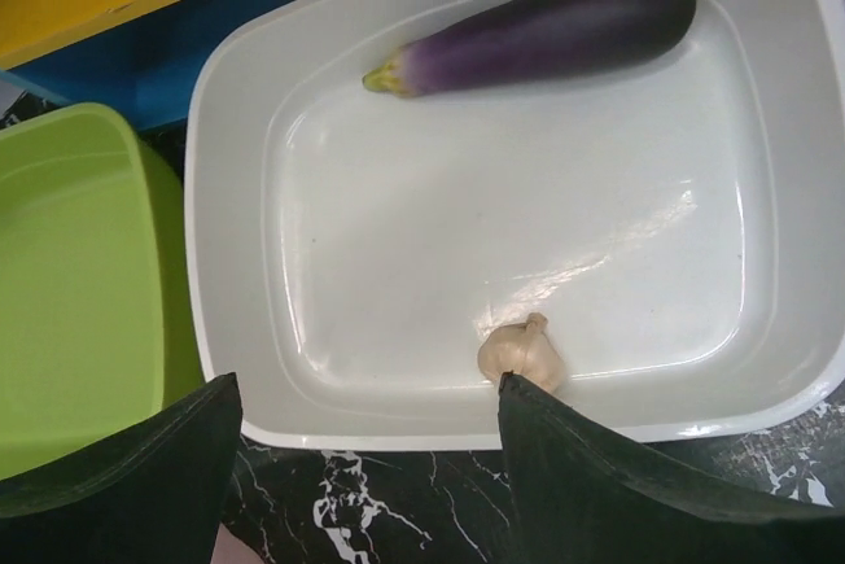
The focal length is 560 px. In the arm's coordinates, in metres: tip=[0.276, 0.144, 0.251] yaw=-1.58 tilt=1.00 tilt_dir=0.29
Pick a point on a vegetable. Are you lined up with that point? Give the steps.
Vegetable: pixel (517, 350)
Where the gripper would land, going straight down: (519, 366)
Error right in the picture ≈ 0.007 m
Error up in the picture ≈ 0.011 m
Picture right, in the arm's axes = (cos(yaw), sin(yaw)) = (cos(-1.58), sin(-1.58)) = (-0.009, -1.000)
Picture up, in the arm's axes = (-sin(yaw), cos(yaw)) = (1.000, -0.009)
Move = error right × picture right + error up × picture up = 0.007 × (-0.009, -1.000) + 0.011 × (1.000, -0.009) = (0.011, -0.007) m
New position = tip + move = (0.276, 0.144) + (0.011, -0.007) = (0.287, 0.137) m
Length of the move = √(0.011² + (-0.007)²) = 0.013 m
Lined up (within 0.02 m)? 0.013 < 0.02, so yes
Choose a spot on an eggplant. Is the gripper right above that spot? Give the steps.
Eggplant: pixel (533, 39)
Where the gripper would land, going straight down: (519, 366)
Error right in the picture ≈ 0.021 m
Error up in the picture ≈ 0.192 m
Picture right, in the arm's axes = (cos(yaw), sin(yaw)) = (cos(-1.58), sin(-1.58)) = (-0.009, -1.000)
Picture up, in the arm's axes = (-sin(yaw), cos(yaw)) = (1.000, -0.009)
Move = error right × picture right + error up × picture up = 0.021 × (-0.009, -1.000) + 0.192 × (1.000, -0.009) = (0.192, -0.023) m
New position = tip + move = (0.276, 0.144) + (0.192, -0.023) = (0.468, 0.121) m
Length of the move = √(0.192² + (-0.023)²) = 0.193 m
Lined up (within 0.02 m)? 0.193 ≥ 0.02, so no
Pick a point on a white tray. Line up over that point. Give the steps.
White tray: pixel (639, 201)
Where the gripper would land, going straight down: (519, 366)
Error right in the picture ≈ 0.075 m
Error up in the picture ≈ 0.101 m
Picture right, in the arm's axes = (cos(yaw), sin(yaw)) = (cos(-1.58), sin(-1.58)) = (-0.009, -1.000)
Picture up, in the arm's axes = (-sin(yaw), cos(yaw)) = (1.000, -0.009)
Move = error right × picture right + error up × picture up = 0.075 × (-0.009, -1.000) + 0.101 × (1.000, -0.009) = (0.100, -0.076) m
New position = tip + move = (0.276, 0.144) + (0.100, -0.076) = (0.376, 0.068) m
Length of the move = √(0.100² + (-0.076)²) = 0.126 m
Lined up before moving (within 0.02 m)? 0.126 ≥ 0.02, so no
